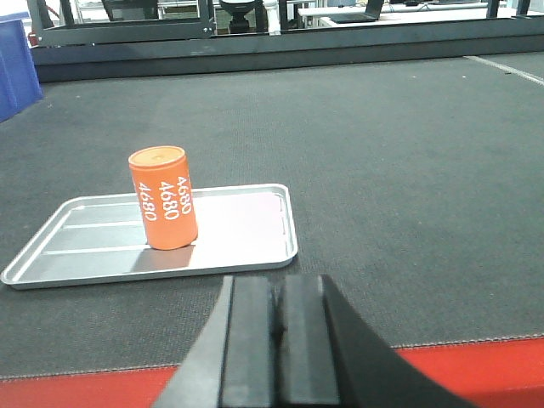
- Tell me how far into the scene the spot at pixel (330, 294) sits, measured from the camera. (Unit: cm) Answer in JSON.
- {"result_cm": 10.6}
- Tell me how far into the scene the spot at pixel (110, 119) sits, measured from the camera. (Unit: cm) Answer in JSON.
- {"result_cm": 74.2}
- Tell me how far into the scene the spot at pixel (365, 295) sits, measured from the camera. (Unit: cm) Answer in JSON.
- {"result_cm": 30.8}
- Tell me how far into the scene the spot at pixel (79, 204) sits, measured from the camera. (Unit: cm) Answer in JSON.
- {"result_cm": 44.8}
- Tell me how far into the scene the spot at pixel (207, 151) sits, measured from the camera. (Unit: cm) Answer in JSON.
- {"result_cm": 58.5}
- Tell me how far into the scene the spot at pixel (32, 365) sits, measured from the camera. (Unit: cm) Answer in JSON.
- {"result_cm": 26.6}
